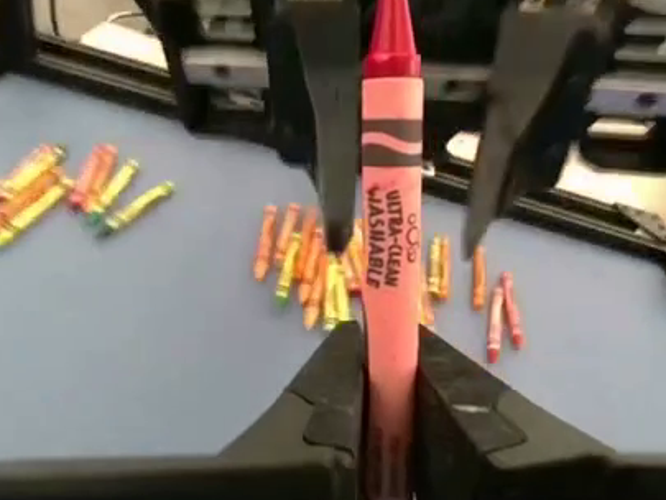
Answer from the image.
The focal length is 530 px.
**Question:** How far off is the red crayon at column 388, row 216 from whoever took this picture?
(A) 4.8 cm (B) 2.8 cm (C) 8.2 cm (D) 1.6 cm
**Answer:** C

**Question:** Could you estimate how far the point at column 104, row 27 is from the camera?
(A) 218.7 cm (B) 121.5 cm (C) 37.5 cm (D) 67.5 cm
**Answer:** D

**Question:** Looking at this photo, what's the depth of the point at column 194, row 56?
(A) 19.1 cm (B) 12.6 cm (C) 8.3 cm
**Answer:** A

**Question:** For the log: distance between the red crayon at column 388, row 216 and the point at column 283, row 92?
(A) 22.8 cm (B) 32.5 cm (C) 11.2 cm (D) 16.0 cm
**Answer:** C

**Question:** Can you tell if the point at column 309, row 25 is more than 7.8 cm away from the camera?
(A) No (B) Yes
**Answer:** B

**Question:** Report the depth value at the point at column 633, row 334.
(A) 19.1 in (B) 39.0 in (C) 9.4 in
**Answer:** A

